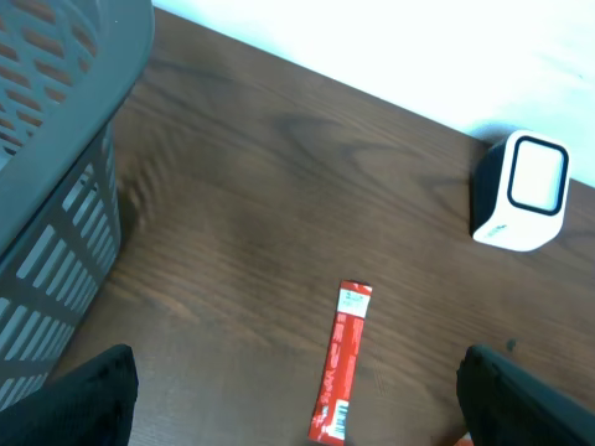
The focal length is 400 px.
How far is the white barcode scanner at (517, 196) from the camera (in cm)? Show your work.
Real size ≈ 13.9 cm
Endpoints: (512, 249), (525, 132)
Apparent size = √((525 - 512)² + (249 - 132)²) = 118 px
Depth = focal length · real size / apparent size = 400 · 13.9 / 118 = 47.1 cm
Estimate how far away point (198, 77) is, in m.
0.489
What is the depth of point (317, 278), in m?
0.433
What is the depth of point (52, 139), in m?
0.134
